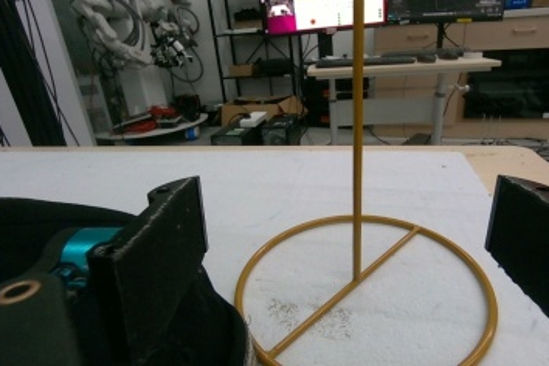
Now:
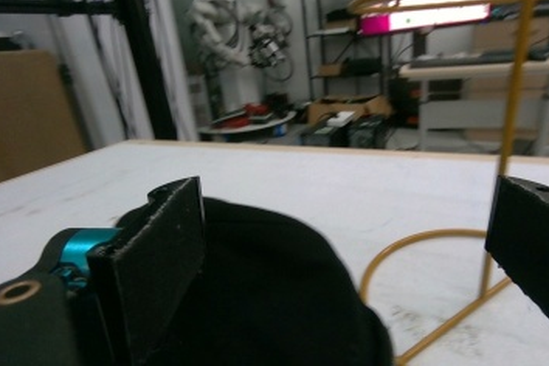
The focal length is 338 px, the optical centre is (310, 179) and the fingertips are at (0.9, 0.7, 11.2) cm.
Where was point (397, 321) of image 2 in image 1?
[273, 315]
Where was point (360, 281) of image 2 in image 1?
[238, 279]
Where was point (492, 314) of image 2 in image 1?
[364, 294]
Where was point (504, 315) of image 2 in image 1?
[375, 293]
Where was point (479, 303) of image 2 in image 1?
[354, 285]
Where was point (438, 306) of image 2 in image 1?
[314, 293]
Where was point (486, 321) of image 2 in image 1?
[358, 302]
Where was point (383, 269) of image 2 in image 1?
[265, 262]
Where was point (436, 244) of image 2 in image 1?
[320, 232]
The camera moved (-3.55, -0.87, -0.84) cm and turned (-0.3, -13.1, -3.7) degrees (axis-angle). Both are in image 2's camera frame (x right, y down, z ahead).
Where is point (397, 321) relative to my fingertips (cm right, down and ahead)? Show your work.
Match in image 1: (273, 315)
Lens distortion: small
With the camera's turn undone = (273, 315) rotated by (0.3, 13.1, 3.7) degrees = (342, 313)
Disparity in x = 342 - 397 = -55 px
Pixels from centre = 342 - 310 = 32 px
Depth = (focal length · move right - pixels from centre · move ahead) / disparity = (338 · (-3.55) - 32 · (-0.84)) / (-55) = (-1199.9 - (-26.88)) / (-55) = -1173.02 / (-55) = 21.3 cm
Right of the camera = (x - centre x) · depth / focal length = (397 - 310) · 21.3 / 338 = 5.5 cm
Down from the camera = (y - centre y) · depth / focal length = (321 - 179) · 21.3 / 338 = 8.9 cm
From the fingertips = (right, down, depth) - fingertips = (5.5, 8.9, 21.3) - (0.9, 0.7, 11.2) = (4.6, 8.2, 10.1) cm
Between the fingers? no
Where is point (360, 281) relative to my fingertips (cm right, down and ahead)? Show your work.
Match in image 1: (238, 279)
Lens distortion: small
With the camera's turn undone = (238, 279) rotated by (0.3, 13.1, 3.7) degrees = (310, 272)
Disparity in x = 310 - 360 = -50 px
Pixels from centre = 310 - 310 = 0 px
Depth = (focal length · move right - pixels from centre · move ahead) / disparity = (338 · (-3.55) - 0 · (-0.84)) / (-50) = (-1199.9 - 0) / (-50) = -1199.9 / (-50) = 24.0 cm
Right of the camera = (x - centre x) · depth / focal length = (360 - 310) · 24.0 / 338 = 3.6 cm
Down from the camera = (y - centre y) · depth / focal length = (281 - 179) · 24.0 / 338 = 7.2 cm
From the fingertips = (right, down, depth) - fingertips = (3.6, 7.2, 24.0) - (0.9, 0.7, 11.2) = (2.7, 6.5, 12.8) cm
Between the fingers? no
